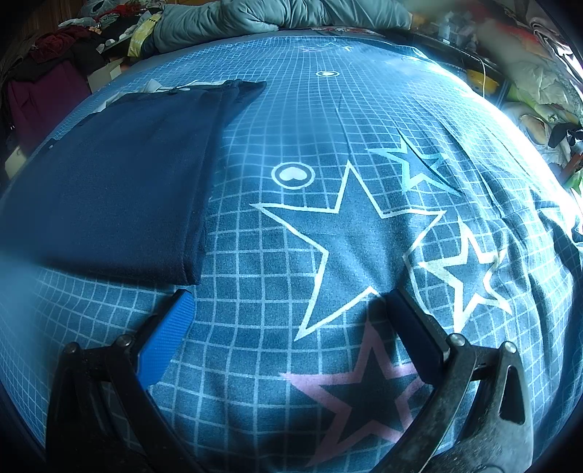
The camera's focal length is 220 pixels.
the spot at pixel (x=247, y=227) distance from viewpoint:
0.118m.
nearer to lens (the spot at pixel (x=149, y=165) / the spot at pixel (x=355, y=138)):
The spot at pixel (x=149, y=165).
true distance the spot at pixel (x=177, y=313) to the spot at pixel (x=469, y=180):
0.206m.
